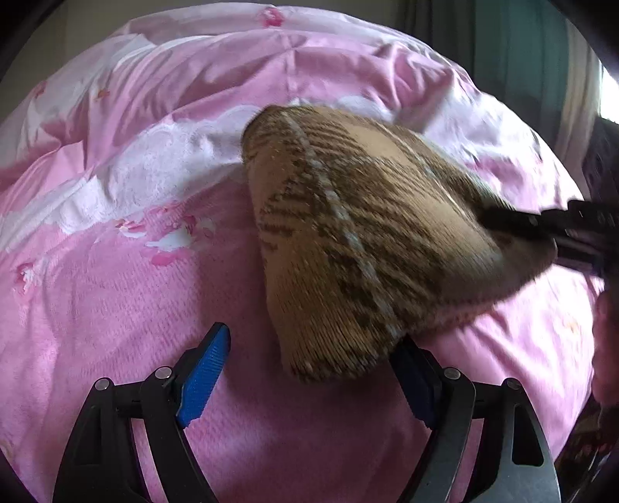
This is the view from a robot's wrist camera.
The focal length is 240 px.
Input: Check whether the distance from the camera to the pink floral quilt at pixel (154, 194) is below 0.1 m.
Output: no
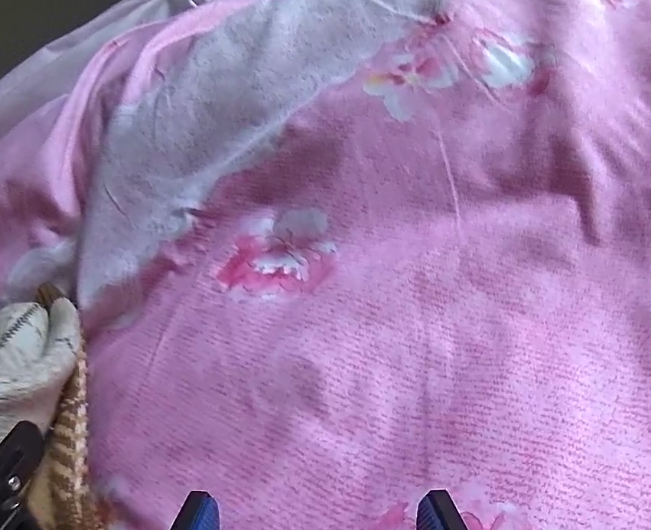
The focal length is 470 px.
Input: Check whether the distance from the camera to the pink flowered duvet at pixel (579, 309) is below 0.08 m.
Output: no
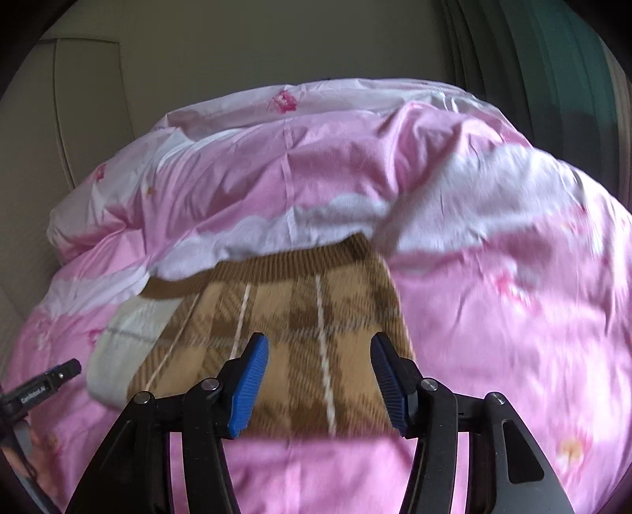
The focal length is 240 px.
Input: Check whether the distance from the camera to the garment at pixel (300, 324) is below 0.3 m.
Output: yes
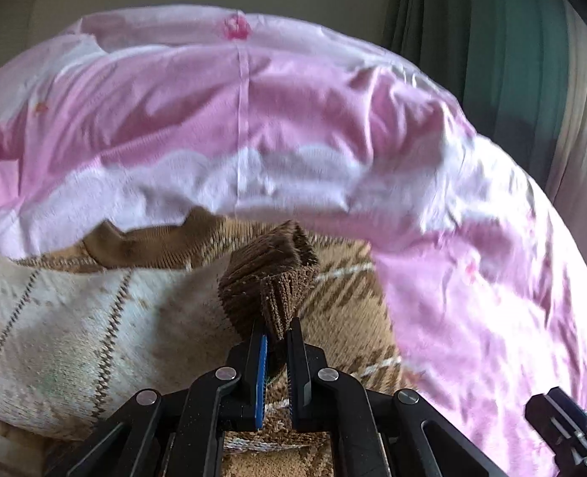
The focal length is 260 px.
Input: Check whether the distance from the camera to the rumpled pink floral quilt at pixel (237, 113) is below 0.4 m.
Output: yes
